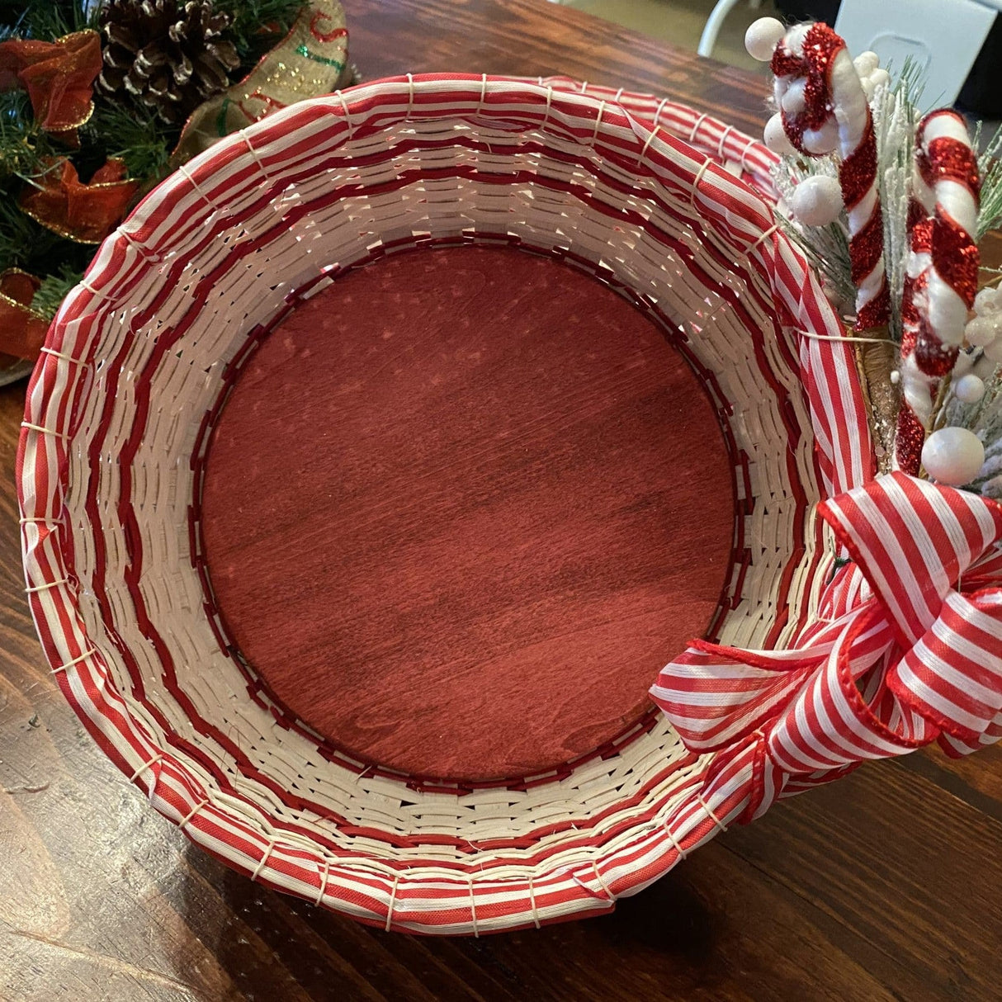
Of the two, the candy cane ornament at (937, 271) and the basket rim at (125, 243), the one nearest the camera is the candy cane ornament.
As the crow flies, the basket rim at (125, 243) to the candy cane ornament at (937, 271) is 11.6 inches.
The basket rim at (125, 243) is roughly 12.8 inches across.
